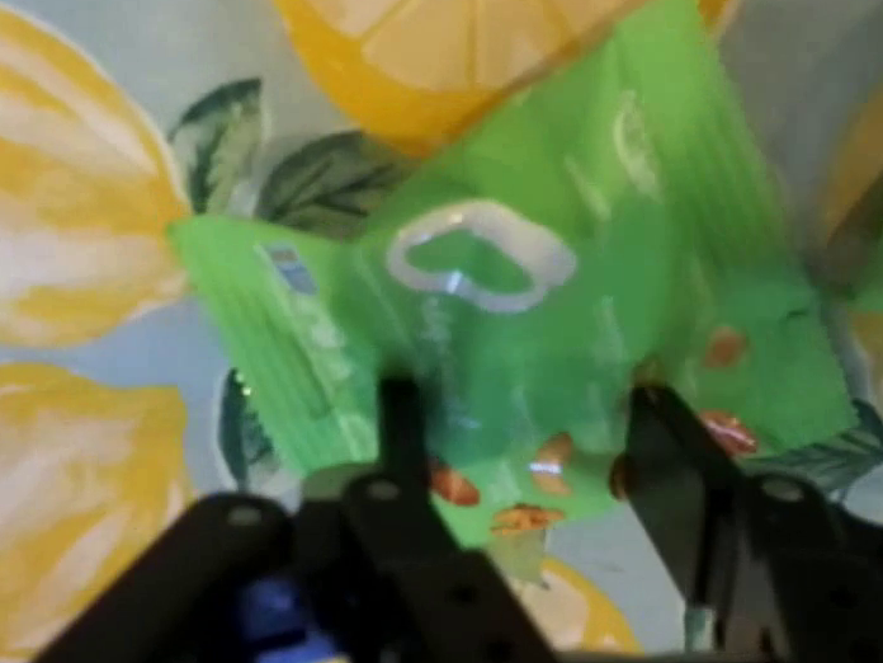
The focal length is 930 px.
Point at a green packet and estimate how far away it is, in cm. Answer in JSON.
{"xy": [571, 262], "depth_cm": 14.9}
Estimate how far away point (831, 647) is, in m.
0.089
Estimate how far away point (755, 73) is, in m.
0.156
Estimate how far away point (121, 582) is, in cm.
10.6
